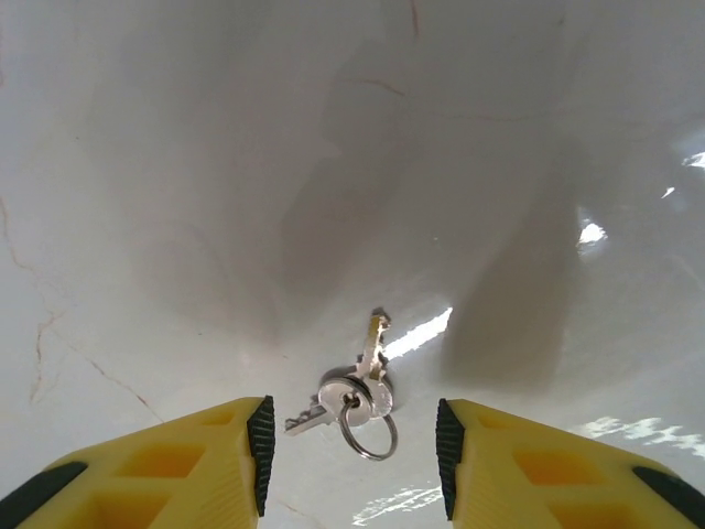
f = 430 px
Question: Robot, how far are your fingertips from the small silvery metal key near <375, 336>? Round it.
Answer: 0.02 m.

